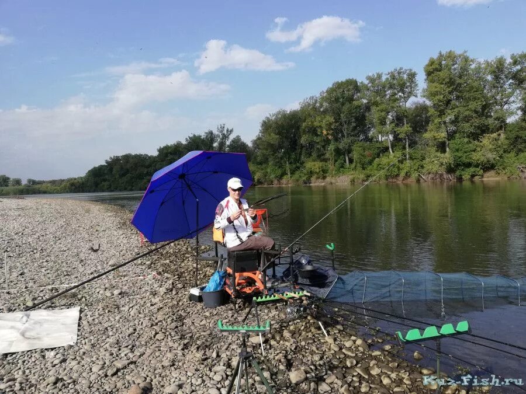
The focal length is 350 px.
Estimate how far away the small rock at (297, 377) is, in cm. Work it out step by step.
Edge pixels: (288, 376), (306, 376)
Actual span ~ 25.5 cm
Span in the image = 306 - 288 = 18 px
Depth = focal length * actual span / span in the image = 350 * 25.5 / 18 = 495.8 cm
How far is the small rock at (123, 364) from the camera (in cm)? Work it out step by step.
Edge pixels: (113, 362), (131, 362)
Actual span ~ 27.6 cm
Span in the image = 131 - 113 = 18 px
Depth = focal length * actual span / span in the image = 350 * 27.6 / 18 = 536.7 cm
